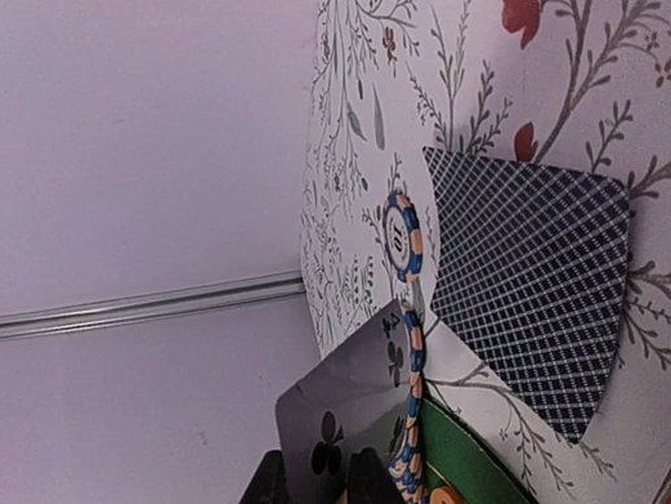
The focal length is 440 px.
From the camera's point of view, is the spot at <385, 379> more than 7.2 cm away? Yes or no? Yes.
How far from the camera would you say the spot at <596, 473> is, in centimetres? 8.3 cm.
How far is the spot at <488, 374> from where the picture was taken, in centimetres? 13.4 cm.
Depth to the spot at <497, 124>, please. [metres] 0.108 m.
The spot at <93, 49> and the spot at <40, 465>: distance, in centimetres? 56.4 cm.
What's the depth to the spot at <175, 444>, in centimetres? 52.8 cm.
